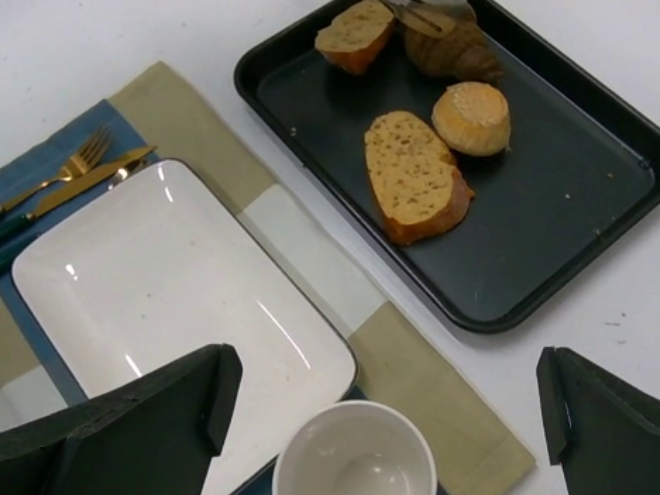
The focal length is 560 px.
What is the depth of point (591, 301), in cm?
41.3
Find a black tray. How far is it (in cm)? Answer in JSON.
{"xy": [587, 168], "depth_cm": 45.8}
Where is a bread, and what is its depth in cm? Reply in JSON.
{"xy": [420, 192], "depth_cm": 42.9}
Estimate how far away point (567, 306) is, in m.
0.41
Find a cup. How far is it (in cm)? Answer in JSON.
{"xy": [356, 483], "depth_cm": 35.5}
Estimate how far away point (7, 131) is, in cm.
49.2
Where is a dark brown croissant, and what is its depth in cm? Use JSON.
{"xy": [461, 55], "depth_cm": 46.7}
